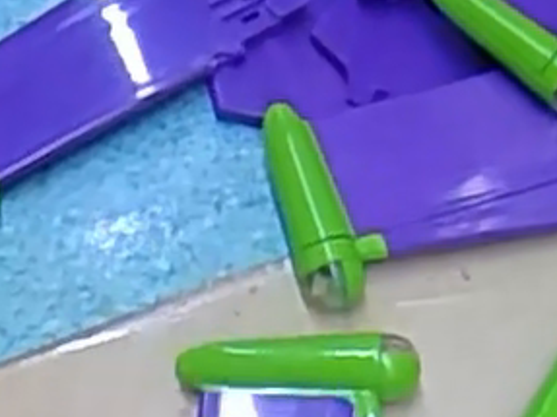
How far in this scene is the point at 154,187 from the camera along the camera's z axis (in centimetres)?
26.7

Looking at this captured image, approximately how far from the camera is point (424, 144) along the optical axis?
0.261 m

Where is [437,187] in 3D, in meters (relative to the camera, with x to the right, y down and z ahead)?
(0.033, -0.004, 0.257)

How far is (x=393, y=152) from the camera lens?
0.857 ft

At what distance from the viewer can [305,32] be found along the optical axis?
0.930 ft

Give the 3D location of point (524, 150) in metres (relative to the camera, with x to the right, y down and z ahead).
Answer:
(0.052, -0.012, 0.259)

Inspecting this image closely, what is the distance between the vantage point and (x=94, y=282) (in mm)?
254

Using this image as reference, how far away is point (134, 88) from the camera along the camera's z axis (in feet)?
0.924

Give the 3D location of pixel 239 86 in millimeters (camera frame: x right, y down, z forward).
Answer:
(-9, -27, 277)

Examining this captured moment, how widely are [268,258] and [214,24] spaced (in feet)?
0.190

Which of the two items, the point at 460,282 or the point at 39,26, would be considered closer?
the point at 460,282

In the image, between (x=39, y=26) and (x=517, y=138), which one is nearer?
(x=517, y=138)

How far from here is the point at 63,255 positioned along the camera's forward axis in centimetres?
25.8

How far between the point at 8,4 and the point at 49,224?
2.56 inches

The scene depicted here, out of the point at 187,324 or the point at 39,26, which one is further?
the point at 39,26

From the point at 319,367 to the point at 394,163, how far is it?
4.9 centimetres

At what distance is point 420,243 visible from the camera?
10.04 inches

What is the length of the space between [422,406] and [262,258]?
0.046m

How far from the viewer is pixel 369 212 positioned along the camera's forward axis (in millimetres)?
255

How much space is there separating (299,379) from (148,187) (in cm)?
5.9

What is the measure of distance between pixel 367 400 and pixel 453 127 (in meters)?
0.064
